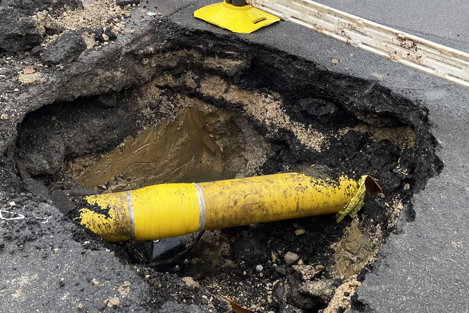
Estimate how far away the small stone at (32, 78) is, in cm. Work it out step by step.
Endpoints: (19, 81), (45, 76)
Physical size: about 20.1 cm
Apparent size = sqrt((45 - 19)^2 + (81 - 76)^2) = 26 px
Focal length: about 440 px
Distance = focal length * physical size / apparent size = 440 * 20.1 / 26 = 340.2 cm
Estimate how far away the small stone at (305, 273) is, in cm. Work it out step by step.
Endpoints: (295, 264), (312, 279)
Physical size: about 15.5 cm
Apparent size = sqrt((312 - 295)^2 + (279 - 264)^2) = 23 px
Distance = focal length * physical size / apparent size = 440 * 15.5 / 23 = 296.5 cm
